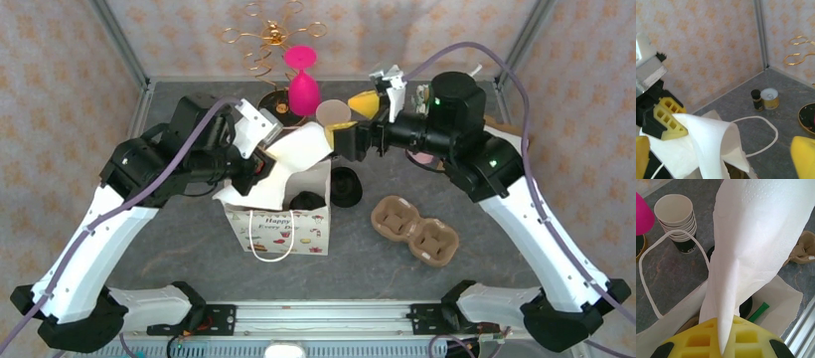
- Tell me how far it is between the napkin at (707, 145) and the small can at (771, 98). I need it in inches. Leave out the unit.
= 20
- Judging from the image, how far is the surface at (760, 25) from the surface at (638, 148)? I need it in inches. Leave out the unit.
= 34
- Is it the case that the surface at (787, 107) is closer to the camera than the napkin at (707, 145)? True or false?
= false
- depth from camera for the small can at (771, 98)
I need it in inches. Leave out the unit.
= 25
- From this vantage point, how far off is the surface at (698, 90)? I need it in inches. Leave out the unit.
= 32
